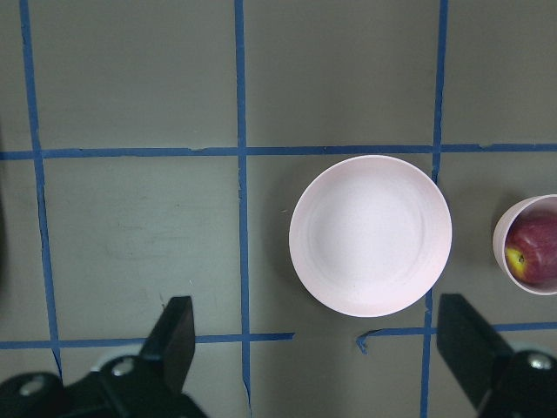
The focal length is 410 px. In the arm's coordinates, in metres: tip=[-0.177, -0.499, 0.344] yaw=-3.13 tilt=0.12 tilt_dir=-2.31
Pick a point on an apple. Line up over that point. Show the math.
Apple: at (531, 243)
Where the gripper would land: (279, 205)
Error right in the image ≈ 0.283 m
Error up in the image ≈ -0.042 m
Image right, in the arm's axes = (cos(yaw), sin(yaw)) = (cos(-3.13), sin(-3.13)) = (-1.000, -0.012)
Image up, in the arm's axes = (-sin(yaw), cos(yaw)) = (0.012, -1.000)
Move = error right × image right + error up × image up = 0.283 × (-1.000, -0.012) + (-0.042) × (0.012, -1.000) = (-0.284, 0.039) m
New position = tip + move = (-0.177, -0.499) + (-0.284, 0.039) = (-0.461, -0.460) m
Length of the move = √((-0.284)² + 0.039²) = 0.287 m
Already lined up (within 0.02 m)? 0.287 ≥ 0.02, so no
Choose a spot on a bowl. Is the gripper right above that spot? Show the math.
Bowl: at (370, 235)
Where the gripper would land: (279, 205)
Error right in the image ≈ 0.113 m
Error up in the image ≈ -0.039 m
Image right, in the arm's axes = (cos(yaw), sin(yaw)) = (cos(-3.13), sin(-3.13)) = (-1.000, -0.012)
Image up, in the arm's axes = (-sin(yaw), cos(yaw)) = (0.012, -1.000)
Move = error right × image right + error up × image up = 0.113 × (-1.000, -0.012) + (-0.039) × (0.012, -1.000) = (-0.113, 0.038) m
New position = tip + move = (-0.177, -0.499) + (-0.113, 0.038) = (-0.290, -0.461) m
Length of the move = √((-0.113)² + 0.038²) = 0.119 m
Lined up (within 0.02 m)? 0.119 ≥ 0.02, so no
